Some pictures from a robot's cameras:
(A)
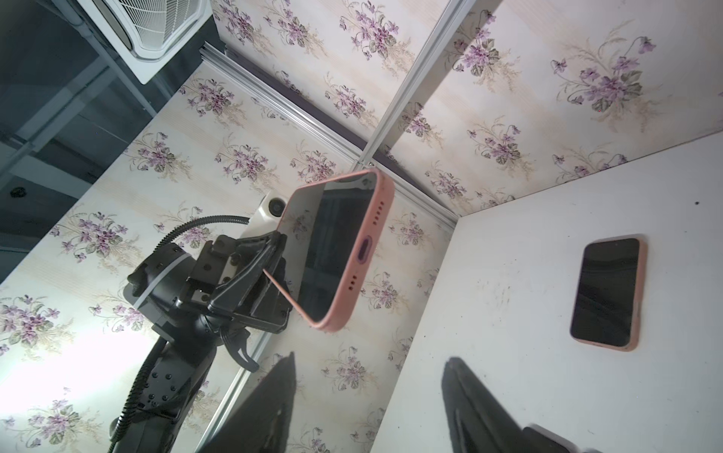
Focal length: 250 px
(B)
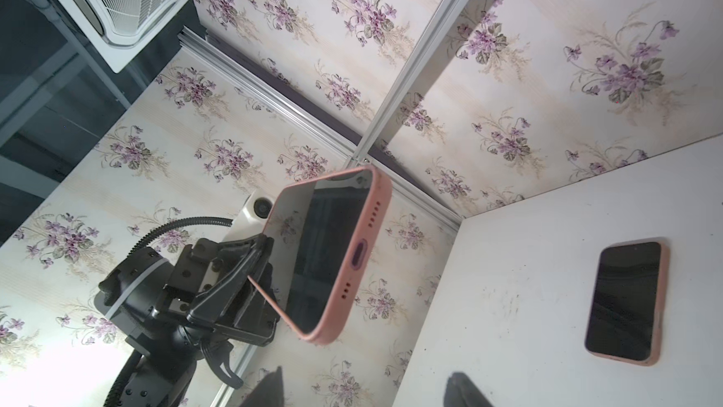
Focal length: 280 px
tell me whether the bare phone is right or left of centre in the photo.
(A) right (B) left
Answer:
(A) right
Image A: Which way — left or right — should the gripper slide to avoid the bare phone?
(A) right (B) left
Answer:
(B) left
